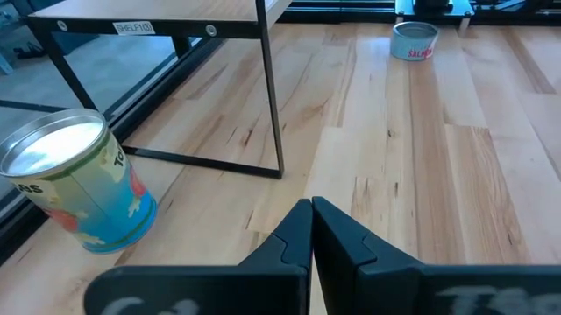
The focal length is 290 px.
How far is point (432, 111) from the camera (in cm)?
33.1
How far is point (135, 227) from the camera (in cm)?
23.3
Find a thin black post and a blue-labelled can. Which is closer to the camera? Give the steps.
Thin black post: at (269, 87), depth ≈ 20.9 cm
Blue-labelled can: at (78, 178), depth ≈ 18.0 cm
Compare the depths: 18.0 < 20.9
Answer: blue-labelled can
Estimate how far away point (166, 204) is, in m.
0.265
